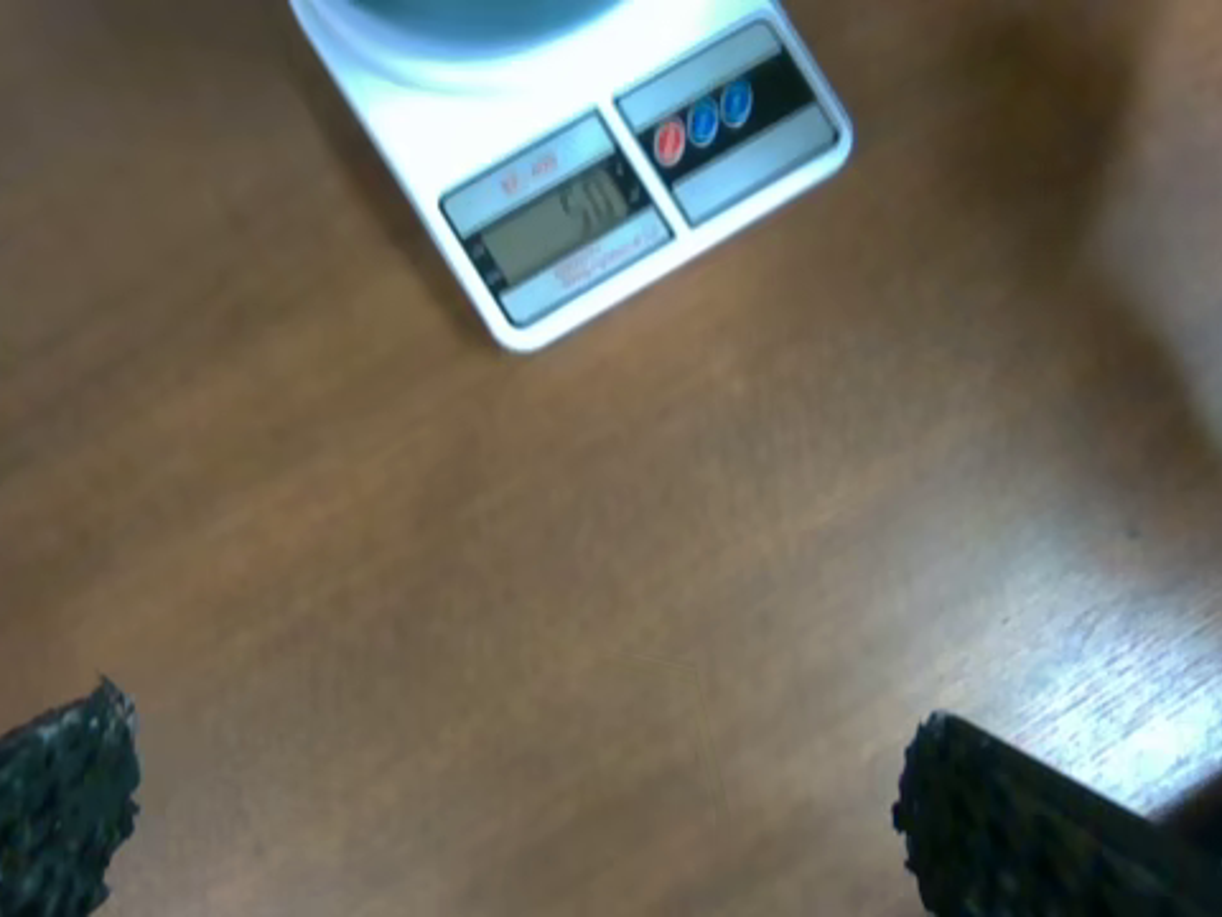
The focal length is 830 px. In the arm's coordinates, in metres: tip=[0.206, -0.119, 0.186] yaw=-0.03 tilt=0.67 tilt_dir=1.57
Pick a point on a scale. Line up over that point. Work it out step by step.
Scale: pixel (596, 128)
Going straight down, the gripper lands at: (539, 676)
Error right in the picture ≈ 0.018 m
Error up in the picture ≈ 0.192 m
Picture right, in the arm's axes = (cos(yaw), sin(yaw)) = (cos(-0.03), sin(-0.03)) = (1.000, -0.030)
Picture up, in the arm's axes = (-sin(yaw), cos(yaw)) = (0.030, 1.000)
Move = error right · picture right + error up · picture up = 0.018 · (1.000, -0.030) + 0.192 · (0.030, 1.000) = (0.024, 0.191) m
Target = tip + move = (0.206, -0.119) + (0.024, 0.191) = (0.230, 0.072) m
Distance to move = √(0.024² + 0.191²) = 0.193 m
Lined up before moving (within 0.02 m)? 0.193 ≥ 0.02, so no
